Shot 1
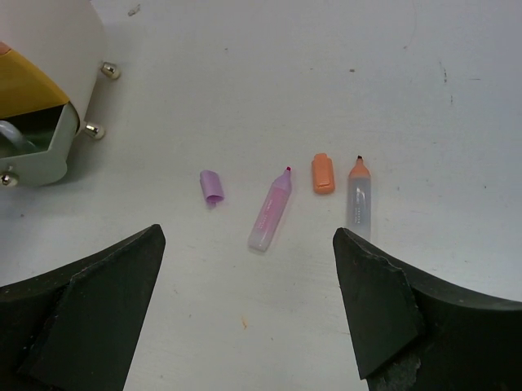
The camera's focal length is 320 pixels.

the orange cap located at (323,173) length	0.05 m
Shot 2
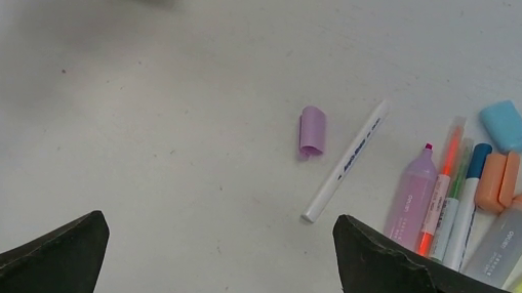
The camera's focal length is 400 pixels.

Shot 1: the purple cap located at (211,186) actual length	0.04 m
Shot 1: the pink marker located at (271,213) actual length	0.10 m
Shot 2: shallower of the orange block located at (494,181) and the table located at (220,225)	the orange block
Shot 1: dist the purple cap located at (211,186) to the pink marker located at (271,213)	0.08 m
